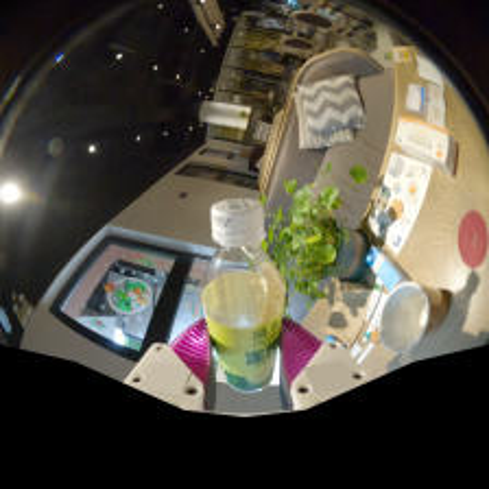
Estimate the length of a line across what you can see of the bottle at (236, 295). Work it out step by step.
Actual size ≈ 4.6 cm
Edge pixels: (201, 295), (284, 295)
Size in the image = 284 - 201 = 83 px
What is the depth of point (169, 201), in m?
2.430
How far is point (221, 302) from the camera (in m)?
0.096
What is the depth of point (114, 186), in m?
2.039
